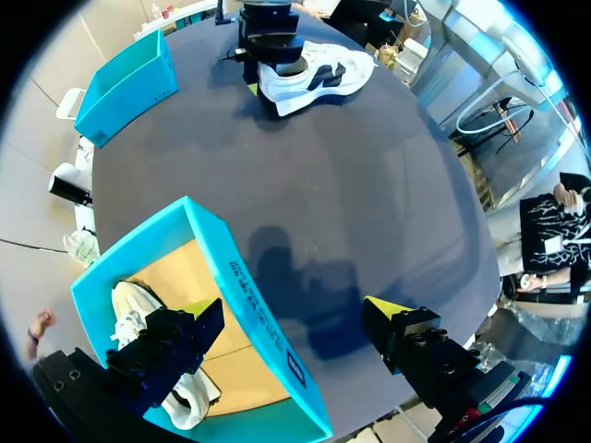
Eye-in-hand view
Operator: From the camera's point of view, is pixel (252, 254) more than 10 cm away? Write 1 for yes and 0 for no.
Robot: 1
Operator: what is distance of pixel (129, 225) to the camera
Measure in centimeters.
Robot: 30.5 cm
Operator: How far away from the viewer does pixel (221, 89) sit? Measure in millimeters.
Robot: 373 mm
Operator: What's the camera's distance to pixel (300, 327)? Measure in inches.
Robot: 12.0 in
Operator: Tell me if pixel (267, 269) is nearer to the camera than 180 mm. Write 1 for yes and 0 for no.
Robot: 0
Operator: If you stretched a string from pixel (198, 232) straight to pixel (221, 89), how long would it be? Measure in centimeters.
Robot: 40.6 cm
